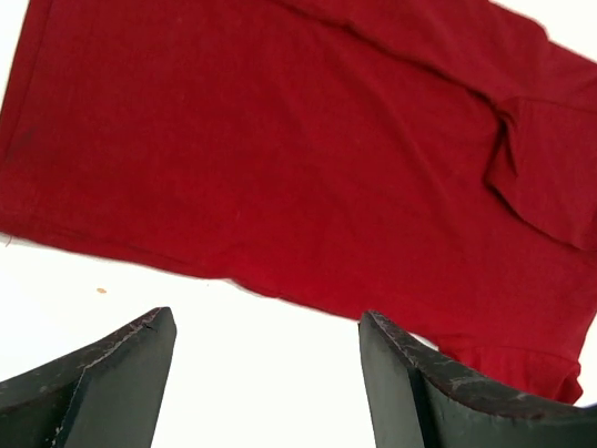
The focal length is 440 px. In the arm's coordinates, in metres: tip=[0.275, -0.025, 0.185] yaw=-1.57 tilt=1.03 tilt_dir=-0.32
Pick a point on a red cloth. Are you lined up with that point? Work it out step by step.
Red cloth: pixel (405, 160)
Spot straight below the gripper: (158, 308)
Error right in the picture ≈ 0.214 m
Error up in the picture ≈ 0.133 m
Picture right, in the arm's axes = (cos(yaw), sin(yaw)) = (cos(-1.57), sin(-1.57)) = (0.001, -1.000)
Picture up, in the arm's axes = (-sin(yaw), cos(yaw)) = (1.000, 0.001)
Move = error right × picture right + error up × picture up = 0.214 × (0.001, -1.000) + 0.133 × (1.000, 0.001) = (0.133, -0.214) m
New position = tip + move = (0.275, -0.025) + (0.133, -0.214) = (0.408, -0.239) m
Distance to move = √(0.133² + (-0.214)²) = 0.252 m
Lined up (within 0.02 m)? 0.252 ≥ 0.02, so no
